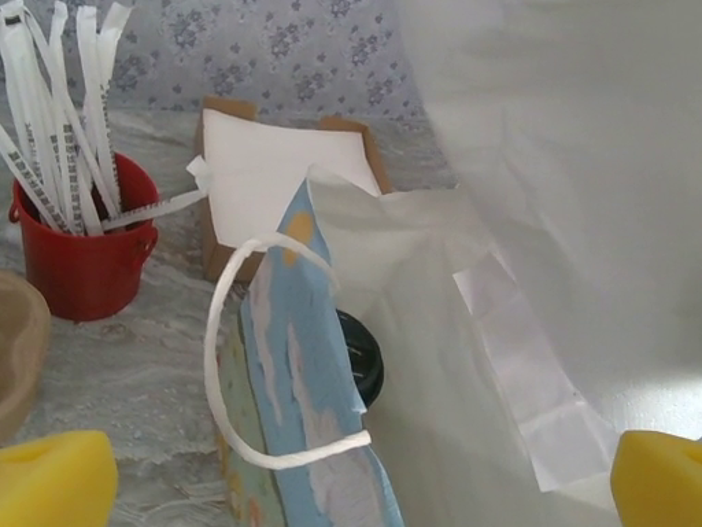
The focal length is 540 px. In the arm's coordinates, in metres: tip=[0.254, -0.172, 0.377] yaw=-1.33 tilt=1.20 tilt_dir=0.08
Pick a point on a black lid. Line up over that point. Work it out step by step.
Black lid: pixel (364, 357)
Spot straight below the gripper: below the picture
Offset right in the picture ≈ 0.095 m
Offset up in the picture ≈ 0.166 m
Picture right, in the arm's axes = (cos(yaw), sin(yaw)) = (cos(-1.33), sin(-1.33)) = (0.238, -0.971)
Picture up, in the arm's axes = (-sin(yaw), cos(yaw)) = (0.971, 0.238)
Move = offset right · picture right + offset up · picture up = 0.095 · (0.238, -0.971) + 0.166 · (0.971, 0.238) = (0.184, -0.053) m
New position = tip + move = (0.254, -0.172) + (0.184, -0.053) = (0.438, -0.225) m
Length of the move = √(0.184² + (-0.053)²) = 0.191 m
Lined up already (within 0.02 m)? 0.191 ≥ 0.02, so no
